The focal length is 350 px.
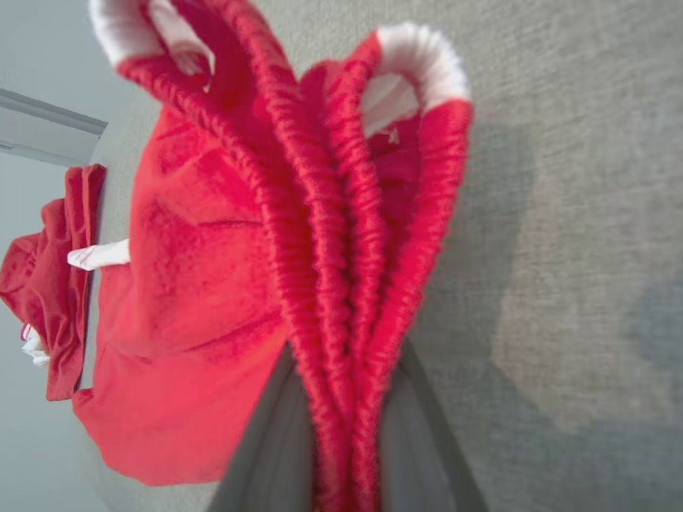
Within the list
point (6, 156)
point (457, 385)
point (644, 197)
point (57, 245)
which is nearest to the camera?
point (644, 197)

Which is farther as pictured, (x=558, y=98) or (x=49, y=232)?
(x=49, y=232)

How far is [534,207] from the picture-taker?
3.50 inches

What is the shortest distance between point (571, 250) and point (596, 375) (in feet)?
0.093

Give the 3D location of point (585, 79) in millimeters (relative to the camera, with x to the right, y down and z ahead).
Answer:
(59, -43, 84)

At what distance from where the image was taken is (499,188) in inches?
3.73

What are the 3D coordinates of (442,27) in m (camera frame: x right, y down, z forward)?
(0.033, -0.074, 0.113)

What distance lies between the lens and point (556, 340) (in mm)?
83

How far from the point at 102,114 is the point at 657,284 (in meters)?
1.043

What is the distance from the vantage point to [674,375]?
0.069m

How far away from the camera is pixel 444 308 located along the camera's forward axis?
3.92 inches

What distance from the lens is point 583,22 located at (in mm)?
86

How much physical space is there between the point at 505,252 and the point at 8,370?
984 mm

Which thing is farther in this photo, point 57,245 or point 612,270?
point 57,245

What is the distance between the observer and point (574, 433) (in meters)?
0.079

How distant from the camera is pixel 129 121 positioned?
33.9cm

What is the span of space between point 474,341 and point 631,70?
7.4 cm

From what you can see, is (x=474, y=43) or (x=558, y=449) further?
(x=474, y=43)

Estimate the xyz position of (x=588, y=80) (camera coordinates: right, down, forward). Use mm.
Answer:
(60, -42, 84)

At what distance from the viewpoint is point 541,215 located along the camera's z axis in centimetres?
8.8

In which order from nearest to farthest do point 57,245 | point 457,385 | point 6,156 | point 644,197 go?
1. point 644,197
2. point 457,385
3. point 57,245
4. point 6,156

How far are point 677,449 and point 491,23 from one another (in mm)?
114
